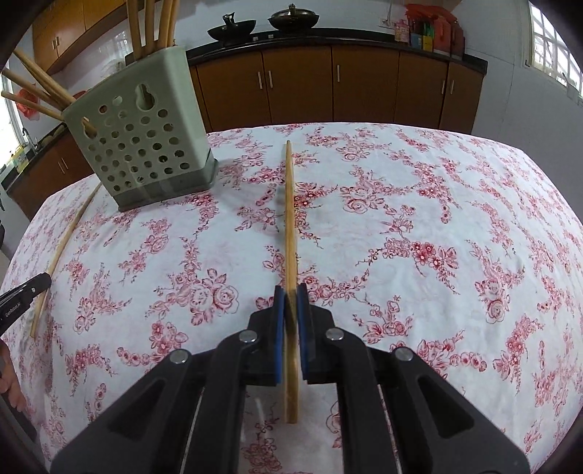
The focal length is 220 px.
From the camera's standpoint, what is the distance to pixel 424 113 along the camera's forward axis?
1144mm

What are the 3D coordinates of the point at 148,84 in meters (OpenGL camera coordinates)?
(-0.110, 0.119, -0.116)

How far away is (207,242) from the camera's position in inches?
6.49

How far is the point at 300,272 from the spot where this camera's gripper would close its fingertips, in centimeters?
2.0

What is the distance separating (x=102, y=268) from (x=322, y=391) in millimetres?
210

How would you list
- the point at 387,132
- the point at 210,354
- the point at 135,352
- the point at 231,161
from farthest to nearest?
the point at 387,132 > the point at 231,161 > the point at 135,352 > the point at 210,354

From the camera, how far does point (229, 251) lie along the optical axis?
6.20 inches

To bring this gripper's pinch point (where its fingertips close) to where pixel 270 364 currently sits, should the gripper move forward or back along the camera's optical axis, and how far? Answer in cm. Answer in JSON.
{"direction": "back", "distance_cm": 6.1}

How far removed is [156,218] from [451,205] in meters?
0.285

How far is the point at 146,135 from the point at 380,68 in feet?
4.478

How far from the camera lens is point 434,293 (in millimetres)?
121

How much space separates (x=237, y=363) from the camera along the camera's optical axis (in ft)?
0.210

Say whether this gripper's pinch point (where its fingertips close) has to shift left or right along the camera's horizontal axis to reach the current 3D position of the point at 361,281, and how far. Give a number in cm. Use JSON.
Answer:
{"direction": "right", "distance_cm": 4.3}

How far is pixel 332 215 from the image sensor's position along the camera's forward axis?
172mm

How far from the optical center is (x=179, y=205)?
200mm

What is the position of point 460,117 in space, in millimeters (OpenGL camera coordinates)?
(1252, 886, -1111)

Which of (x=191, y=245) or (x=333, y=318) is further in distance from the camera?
(x=191, y=245)

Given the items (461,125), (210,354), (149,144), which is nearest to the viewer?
(210,354)

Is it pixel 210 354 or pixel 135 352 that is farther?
pixel 135 352

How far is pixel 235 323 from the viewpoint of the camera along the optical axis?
0.402 ft

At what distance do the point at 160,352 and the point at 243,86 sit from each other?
132.7 centimetres

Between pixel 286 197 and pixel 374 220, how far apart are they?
7.5cm

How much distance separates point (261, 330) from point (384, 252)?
4.01 inches

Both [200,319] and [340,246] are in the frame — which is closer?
[200,319]

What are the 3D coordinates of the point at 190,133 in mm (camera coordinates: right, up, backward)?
(-87, 91, -165)

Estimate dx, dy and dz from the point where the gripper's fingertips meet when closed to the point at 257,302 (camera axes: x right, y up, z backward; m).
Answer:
(-0.021, -0.002, -0.002)

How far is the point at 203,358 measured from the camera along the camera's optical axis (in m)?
0.070
